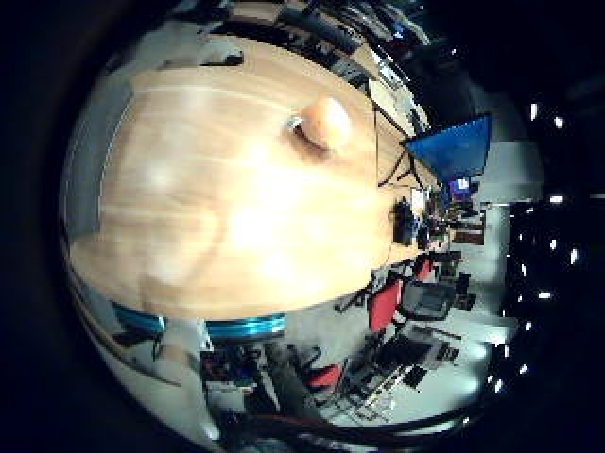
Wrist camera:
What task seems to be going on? Possibly reaching for or handling a rounded orange object on the table
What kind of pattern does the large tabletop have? A light wood grain
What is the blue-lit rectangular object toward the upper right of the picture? It looks like a monitor with a blue screen.
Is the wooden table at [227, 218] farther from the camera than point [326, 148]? No.
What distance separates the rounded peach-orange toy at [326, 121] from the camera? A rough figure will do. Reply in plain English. I'd estimate 25 centimetres.
